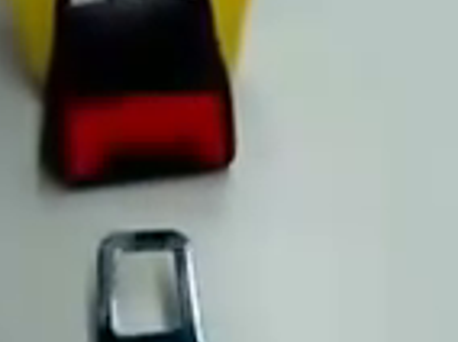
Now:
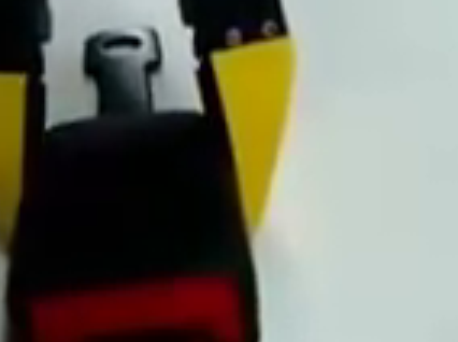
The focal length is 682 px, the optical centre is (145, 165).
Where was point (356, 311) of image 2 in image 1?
[317, 135]
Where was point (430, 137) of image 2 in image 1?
[387, 24]
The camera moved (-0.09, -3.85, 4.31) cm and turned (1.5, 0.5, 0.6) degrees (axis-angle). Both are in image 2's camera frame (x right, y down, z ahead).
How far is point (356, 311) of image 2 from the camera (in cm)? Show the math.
In image 1: (317, 135)
Lens distortion: too large to triangulate
Depth by eye ≈ 15.3 cm
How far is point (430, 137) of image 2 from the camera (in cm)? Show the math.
In image 1: (387, 24)
Lens distortion: too large to triangulate
Depth by eye ≈ 20.0 cm
